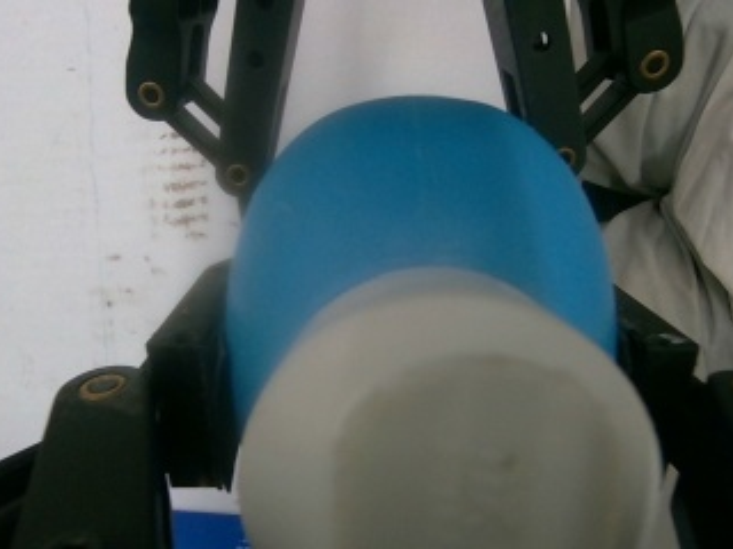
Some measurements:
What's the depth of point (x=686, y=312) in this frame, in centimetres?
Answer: Roughly 41.8 centimetres.
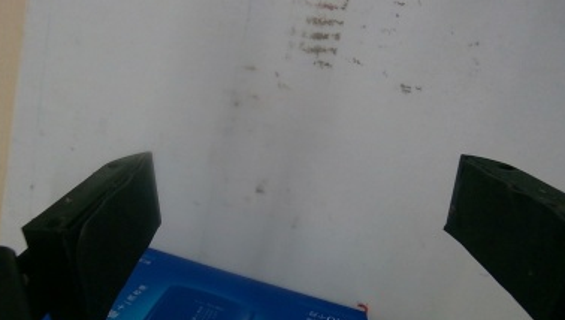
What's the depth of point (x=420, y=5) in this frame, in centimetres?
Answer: Roughly 25.0 centimetres.
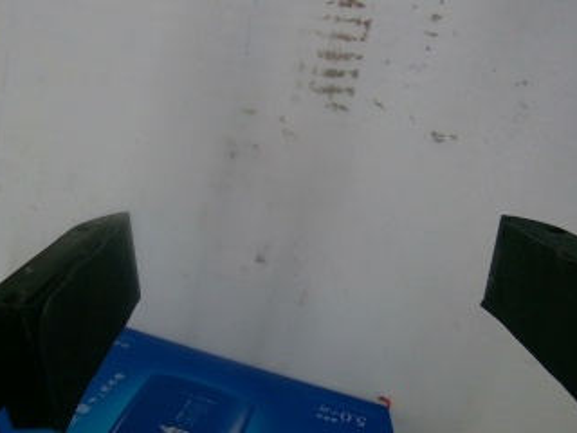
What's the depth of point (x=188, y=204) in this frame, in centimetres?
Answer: Roughly 27.9 centimetres.
